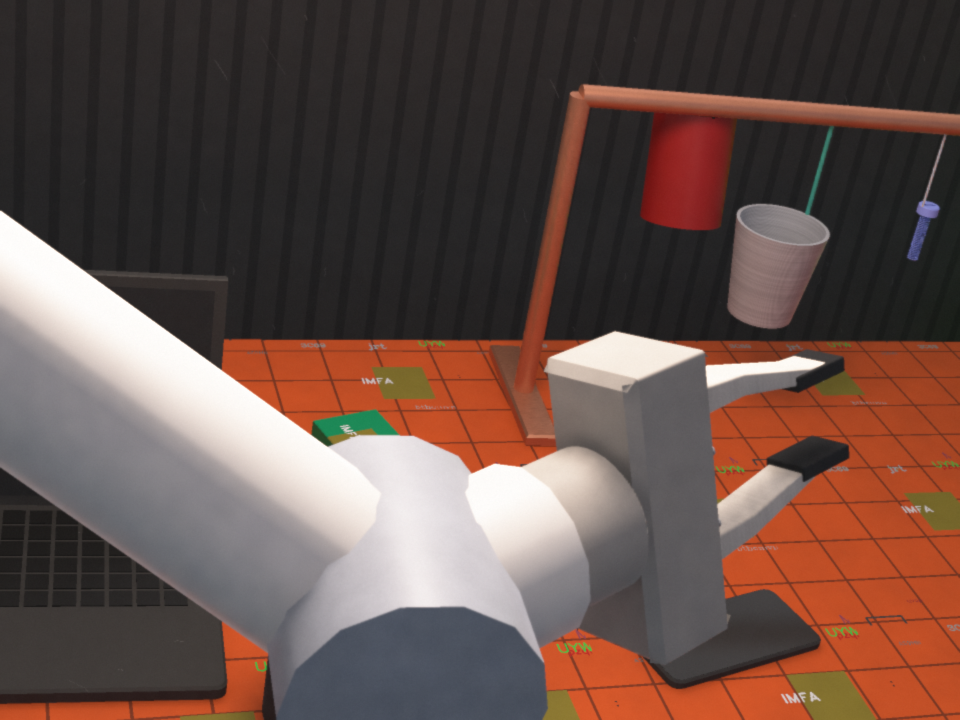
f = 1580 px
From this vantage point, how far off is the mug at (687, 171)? 1.36 metres
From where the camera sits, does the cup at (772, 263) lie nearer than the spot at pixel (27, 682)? Nope
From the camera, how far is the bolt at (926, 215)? 1.43 metres
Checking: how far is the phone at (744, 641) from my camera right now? 1.18 metres
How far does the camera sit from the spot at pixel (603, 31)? 1.75 metres
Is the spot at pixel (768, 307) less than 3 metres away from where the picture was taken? Yep
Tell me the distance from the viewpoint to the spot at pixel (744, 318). 1.40 metres
